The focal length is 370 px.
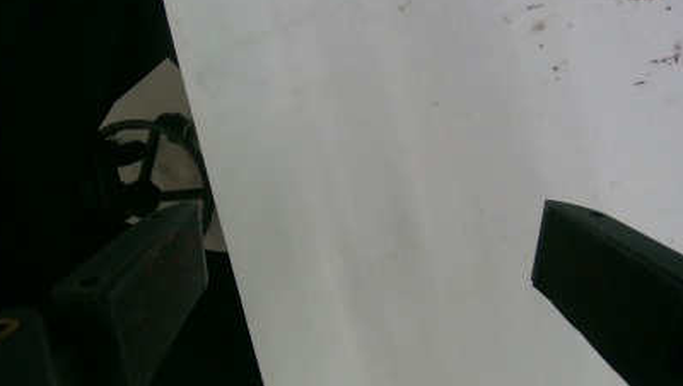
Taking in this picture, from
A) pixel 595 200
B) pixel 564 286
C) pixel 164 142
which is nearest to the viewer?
pixel 564 286

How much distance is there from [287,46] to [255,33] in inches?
0.74

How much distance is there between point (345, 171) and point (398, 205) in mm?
33

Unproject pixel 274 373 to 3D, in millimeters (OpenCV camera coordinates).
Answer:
(-36, 97, 199)

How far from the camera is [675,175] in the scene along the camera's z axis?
186 millimetres

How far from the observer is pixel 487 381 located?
194 millimetres

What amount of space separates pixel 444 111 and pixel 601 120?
0.08 meters

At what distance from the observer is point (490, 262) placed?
0.19 metres

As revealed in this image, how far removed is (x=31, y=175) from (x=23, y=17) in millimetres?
127

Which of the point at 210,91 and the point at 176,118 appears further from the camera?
the point at 176,118

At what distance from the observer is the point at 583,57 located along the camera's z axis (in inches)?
7.35

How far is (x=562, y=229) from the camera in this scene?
88 mm

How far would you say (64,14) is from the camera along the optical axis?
0.31m

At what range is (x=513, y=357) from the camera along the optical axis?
0.634ft

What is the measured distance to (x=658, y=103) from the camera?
18.6 centimetres

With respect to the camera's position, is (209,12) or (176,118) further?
(176,118)

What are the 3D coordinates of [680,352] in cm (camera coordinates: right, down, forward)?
(5.6, 2.6, 6.2)

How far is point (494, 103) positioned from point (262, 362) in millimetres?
183

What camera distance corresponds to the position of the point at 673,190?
0.612 ft

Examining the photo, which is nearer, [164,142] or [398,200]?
[398,200]

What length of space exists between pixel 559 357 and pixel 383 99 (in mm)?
162

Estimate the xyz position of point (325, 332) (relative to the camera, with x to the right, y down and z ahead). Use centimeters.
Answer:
(-0.9, 7.4, 19.7)

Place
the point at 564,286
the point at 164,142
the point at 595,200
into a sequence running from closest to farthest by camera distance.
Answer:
the point at 564,286 → the point at 595,200 → the point at 164,142
